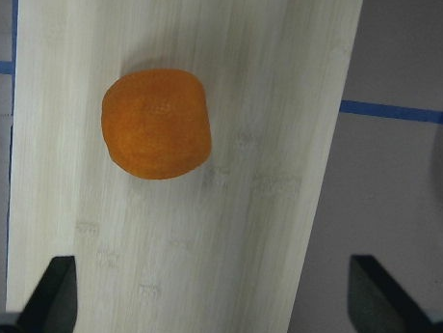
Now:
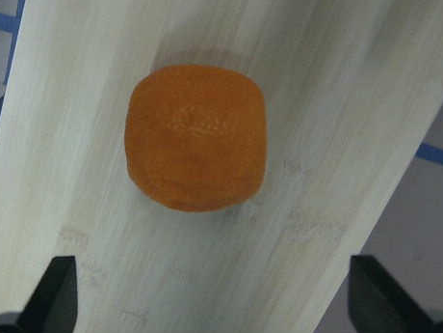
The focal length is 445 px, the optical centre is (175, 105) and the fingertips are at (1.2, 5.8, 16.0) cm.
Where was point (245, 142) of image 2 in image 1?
[185, 114]
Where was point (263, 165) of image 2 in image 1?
[207, 131]
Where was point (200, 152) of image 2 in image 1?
[154, 127]
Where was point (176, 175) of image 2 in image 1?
[142, 148]
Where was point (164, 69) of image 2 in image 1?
[123, 77]
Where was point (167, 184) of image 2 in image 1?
[137, 157]
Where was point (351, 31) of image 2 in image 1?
[262, 24]
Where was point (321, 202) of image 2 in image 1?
[275, 161]
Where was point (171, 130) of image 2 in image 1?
[131, 116]
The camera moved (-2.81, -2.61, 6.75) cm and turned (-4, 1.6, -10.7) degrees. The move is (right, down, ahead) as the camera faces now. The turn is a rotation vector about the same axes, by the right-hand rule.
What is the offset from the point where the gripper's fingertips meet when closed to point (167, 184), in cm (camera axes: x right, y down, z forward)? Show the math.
Same point in image 1: (137, 157)
Lens distortion: small
With the camera's turn undone = (137, 157) rotated by (4, -1.6, 10.7) degrees = (119, 117)
Shift in y = 117 − 184 = -67 px
Pixels from centre = 117 − 105 = 12 px
Depth = (focal length × move down − pixels from centre × move ahead) ÷ shift = (445 × (-2.61) − 12 × 6.75) ÷ (-67) = (-1161.45 − 81) ÷ (-67) = -1242.45 ÷ (-67) = 18.5 cm
Right of the camera = (x − centre x) × depth ÷ focal length = (167 − 175) × 18.5 ÷ 445 = -0.3 cm
Down from the camera = (y − centre y) × depth ÷ focal length = (184 − 105) × 18.5 ÷ 445 = 3.3 cm
From the fingertips = (right, down, depth) − fingertips = (-0.3, 3.3, 18.5) − (1.2, 5.8, 16.0) = (-1.5, -2.5, 2.5) cm
If I closed now, would that point be between the fingertips? no
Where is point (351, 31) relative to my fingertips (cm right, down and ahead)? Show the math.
Same point in image 1: (262, 24)
Lens distortion: small
With the camera's turn undone = (262, 24) rotated by (4, -1.6, 10.7) degrees = (267, 9)
Shift in x = 267 − 351 = -84 px
Pixels from centre = 267 − 175 = 92 px
Depth = (focal length × move right − pixels from centre × move ahead) ÷ shift = (445 × (-2.81) − 92 × 6.75) ÷ (-84) = (-1250.45 − 621) ÷ (-84) = -1871.45 ÷ (-84) = 22.3 cm
Right of the camera = (x − centre x) × depth ÷ focal length = (351 − 175) × 22.3 ÷ 445 = 8.8 cm
Down from the camera = (y − centre y) × depth ÷ focal length = (31 − 105) × 22.3 ÷ 445 = -3.7 cm
From the fingertips = (right, down, depth) − fingertips = (8.8, -3.7, 22.3) − (1.2, 5.8, 16.0) = (7.6, -9.5, 6.3) cm
If I closed now, would that point be between the fingertips? no
